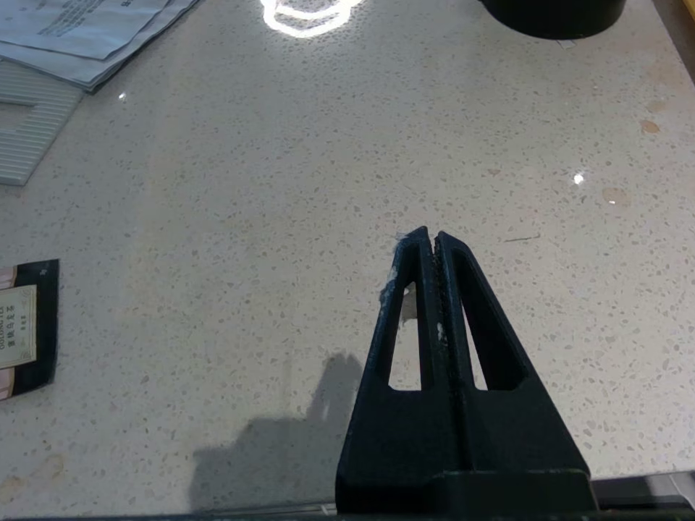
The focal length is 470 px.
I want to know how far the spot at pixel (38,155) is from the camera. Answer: 36.5 cm
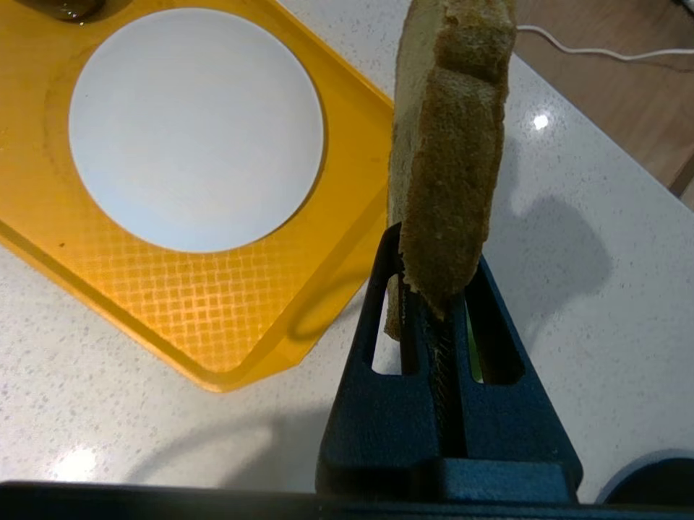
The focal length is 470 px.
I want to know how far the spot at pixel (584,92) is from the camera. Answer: 132.3 cm
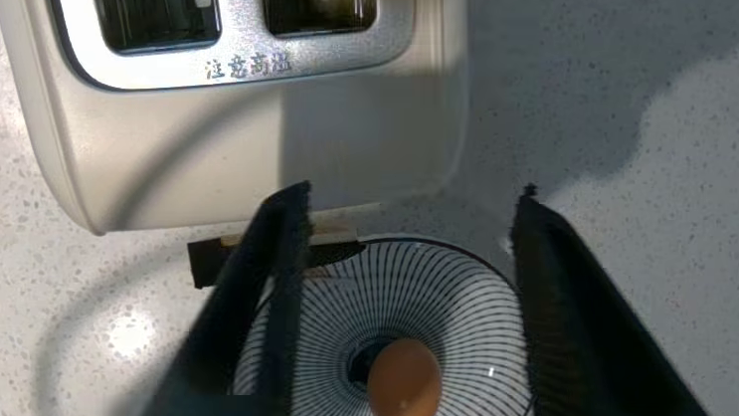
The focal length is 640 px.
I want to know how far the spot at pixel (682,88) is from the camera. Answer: 38.4 cm
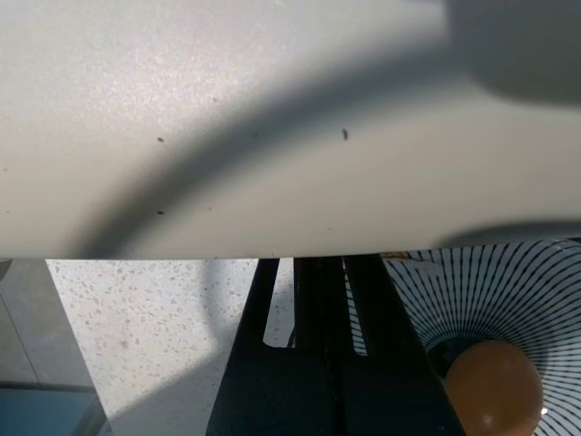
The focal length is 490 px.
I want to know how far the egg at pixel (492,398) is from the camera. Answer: 20.5 cm
